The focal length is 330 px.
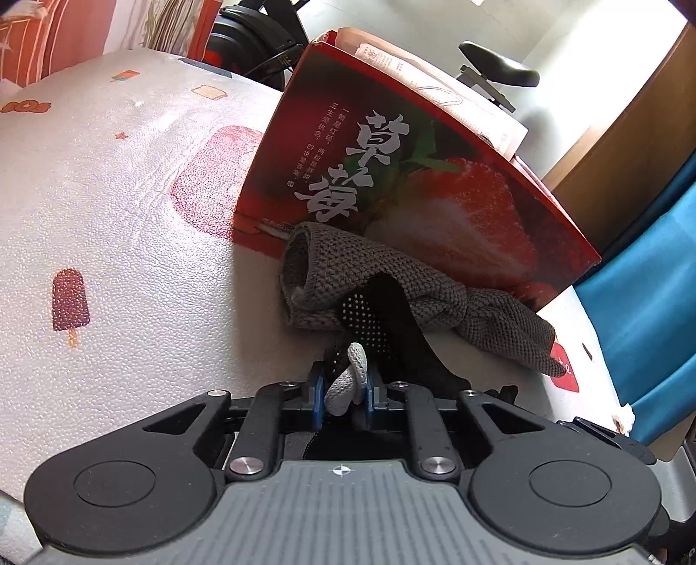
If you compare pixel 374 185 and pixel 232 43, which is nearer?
pixel 374 185

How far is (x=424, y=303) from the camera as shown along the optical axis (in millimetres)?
201

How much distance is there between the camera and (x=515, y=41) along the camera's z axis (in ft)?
2.565

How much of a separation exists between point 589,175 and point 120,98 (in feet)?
2.873

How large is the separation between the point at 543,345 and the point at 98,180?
1.299ft

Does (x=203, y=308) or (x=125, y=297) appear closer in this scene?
(x=125, y=297)

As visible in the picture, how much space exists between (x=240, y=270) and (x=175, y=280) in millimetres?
41

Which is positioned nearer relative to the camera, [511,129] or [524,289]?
[524,289]

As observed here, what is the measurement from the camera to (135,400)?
0.112 m

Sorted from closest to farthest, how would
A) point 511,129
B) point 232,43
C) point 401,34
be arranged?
1. point 511,129
2. point 232,43
3. point 401,34

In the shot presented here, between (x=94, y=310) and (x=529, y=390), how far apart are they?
34.1 centimetres

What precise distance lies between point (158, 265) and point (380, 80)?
15.6 centimetres

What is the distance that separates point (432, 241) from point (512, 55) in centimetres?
116.3

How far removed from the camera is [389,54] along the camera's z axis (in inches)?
10.69

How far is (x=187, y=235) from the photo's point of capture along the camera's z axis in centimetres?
17.9

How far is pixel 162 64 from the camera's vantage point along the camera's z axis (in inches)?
12.31

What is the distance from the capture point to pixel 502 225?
21.3cm

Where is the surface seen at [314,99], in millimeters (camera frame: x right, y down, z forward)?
(-16, -105, 154)

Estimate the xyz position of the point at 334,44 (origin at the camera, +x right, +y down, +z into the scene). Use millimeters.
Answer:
(-9, -256, 263)

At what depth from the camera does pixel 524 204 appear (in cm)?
19.9

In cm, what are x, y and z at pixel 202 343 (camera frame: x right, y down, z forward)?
(-6.8, 2.5, 14.6)

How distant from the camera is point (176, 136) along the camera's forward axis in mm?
230

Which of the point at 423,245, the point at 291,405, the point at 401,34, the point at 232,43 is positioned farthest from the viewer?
the point at 401,34
